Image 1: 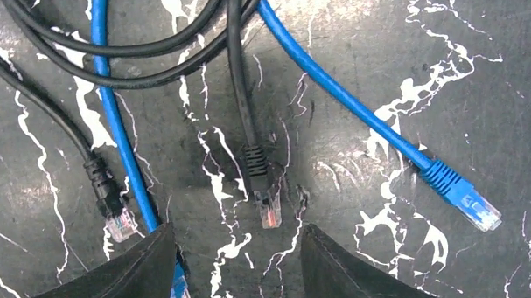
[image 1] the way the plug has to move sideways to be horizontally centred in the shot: left.
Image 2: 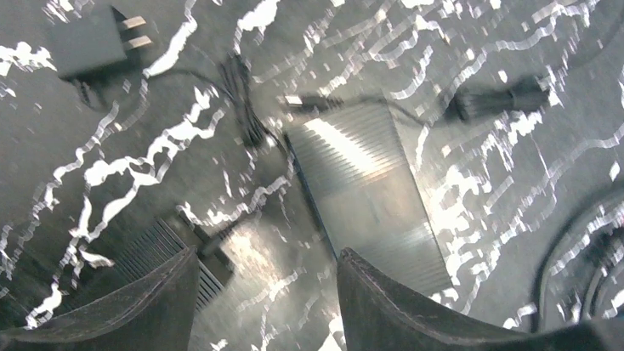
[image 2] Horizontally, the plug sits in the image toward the left.
